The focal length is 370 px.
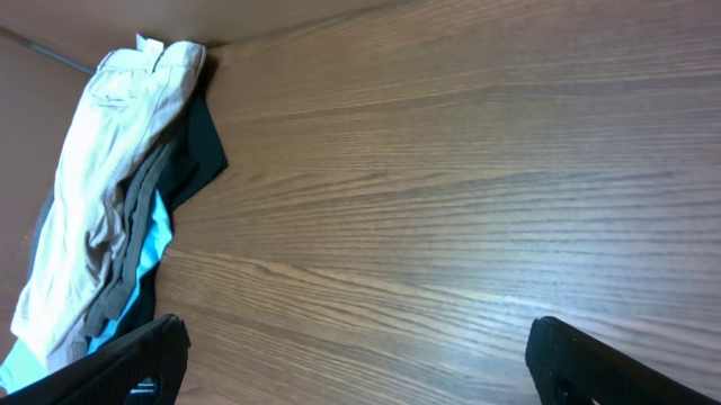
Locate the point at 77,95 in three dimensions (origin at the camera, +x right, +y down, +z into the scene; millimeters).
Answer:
(-670, -254, 864)

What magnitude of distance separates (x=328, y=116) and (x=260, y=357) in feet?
1.027

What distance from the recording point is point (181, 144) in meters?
0.597

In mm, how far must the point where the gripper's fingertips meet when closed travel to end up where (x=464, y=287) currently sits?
274

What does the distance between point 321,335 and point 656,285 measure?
0.305 meters

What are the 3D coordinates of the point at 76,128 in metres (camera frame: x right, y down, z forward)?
(-0.503, -0.129, 0.647)

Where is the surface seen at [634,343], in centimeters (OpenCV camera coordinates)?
(21.1, 10.9, 27.5)

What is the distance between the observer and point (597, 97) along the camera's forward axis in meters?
0.344

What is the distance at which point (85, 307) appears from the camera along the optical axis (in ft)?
1.728

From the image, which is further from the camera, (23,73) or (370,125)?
(23,73)

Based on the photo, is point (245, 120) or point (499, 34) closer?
point (499, 34)

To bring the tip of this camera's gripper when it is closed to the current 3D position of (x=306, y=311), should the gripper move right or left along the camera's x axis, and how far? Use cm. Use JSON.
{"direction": "left", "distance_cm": 5.7}

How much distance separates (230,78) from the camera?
62.6 cm

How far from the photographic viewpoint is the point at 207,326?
1.549ft

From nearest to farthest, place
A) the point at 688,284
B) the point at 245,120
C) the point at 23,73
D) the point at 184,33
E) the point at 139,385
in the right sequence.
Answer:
the point at 139,385 → the point at 688,284 → the point at 245,120 → the point at 184,33 → the point at 23,73

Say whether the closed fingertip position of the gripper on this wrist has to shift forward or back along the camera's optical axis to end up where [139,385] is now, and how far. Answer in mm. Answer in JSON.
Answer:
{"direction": "back", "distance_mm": 18}

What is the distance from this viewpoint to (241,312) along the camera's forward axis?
455 mm

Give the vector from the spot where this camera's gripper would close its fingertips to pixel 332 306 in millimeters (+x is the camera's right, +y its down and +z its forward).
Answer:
(-27, 81, 306)

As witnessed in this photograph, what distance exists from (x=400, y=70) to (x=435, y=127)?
0.333 feet

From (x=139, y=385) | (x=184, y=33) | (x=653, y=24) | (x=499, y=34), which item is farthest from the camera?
(x=184, y=33)

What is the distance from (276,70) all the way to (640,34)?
462mm

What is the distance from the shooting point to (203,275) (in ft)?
1.660

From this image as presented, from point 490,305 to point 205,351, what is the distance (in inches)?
13.89

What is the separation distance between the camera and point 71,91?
85.6 centimetres

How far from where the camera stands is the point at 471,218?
0.362m

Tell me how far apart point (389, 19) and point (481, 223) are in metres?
0.316

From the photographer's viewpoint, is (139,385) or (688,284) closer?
(139,385)
